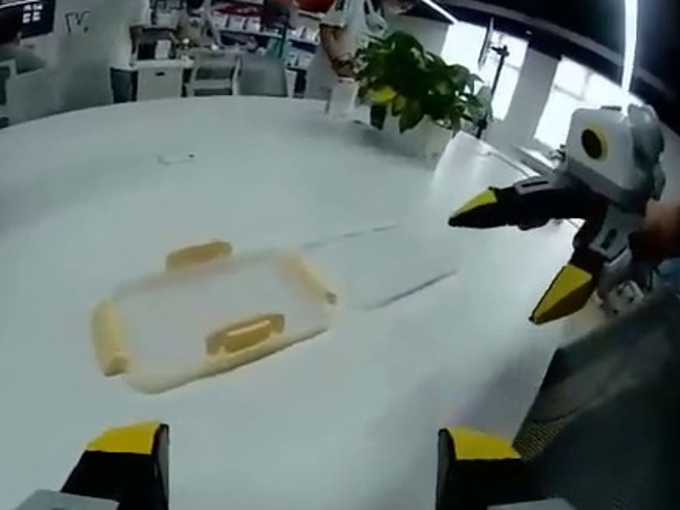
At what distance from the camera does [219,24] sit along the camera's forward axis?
423.9cm

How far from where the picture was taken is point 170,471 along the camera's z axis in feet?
0.47

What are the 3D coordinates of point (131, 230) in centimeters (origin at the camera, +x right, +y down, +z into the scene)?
(-22.8, -3.1, 31.3)

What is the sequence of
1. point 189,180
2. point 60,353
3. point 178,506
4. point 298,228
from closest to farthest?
1. point 178,506
2. point 60,353
3. point 298,228
4. point 189,180

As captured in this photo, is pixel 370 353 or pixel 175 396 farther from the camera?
pixel 370 353

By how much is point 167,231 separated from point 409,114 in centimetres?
65.5

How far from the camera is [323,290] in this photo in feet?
0.99

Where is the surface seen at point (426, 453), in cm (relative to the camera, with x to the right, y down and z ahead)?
(6.5, 13.8, 19.9)

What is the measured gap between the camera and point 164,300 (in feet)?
0.82

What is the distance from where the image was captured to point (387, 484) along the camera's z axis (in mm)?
174

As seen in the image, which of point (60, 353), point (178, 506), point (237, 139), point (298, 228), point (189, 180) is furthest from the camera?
point (237, 139)

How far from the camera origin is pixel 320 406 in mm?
212

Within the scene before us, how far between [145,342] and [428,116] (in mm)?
806

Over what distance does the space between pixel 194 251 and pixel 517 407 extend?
32.3cm

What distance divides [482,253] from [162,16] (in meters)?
6.03

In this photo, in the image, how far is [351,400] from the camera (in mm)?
223

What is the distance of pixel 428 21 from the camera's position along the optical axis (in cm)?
528.4

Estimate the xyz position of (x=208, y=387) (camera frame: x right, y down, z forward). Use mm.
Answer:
(-88, 90, 199)

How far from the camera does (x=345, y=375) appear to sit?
240 millimetres

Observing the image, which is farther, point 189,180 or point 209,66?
point 209,66

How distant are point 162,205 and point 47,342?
233 millimetres

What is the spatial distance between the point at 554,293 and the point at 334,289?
0.20 metres

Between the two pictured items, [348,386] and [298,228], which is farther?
[298,228]
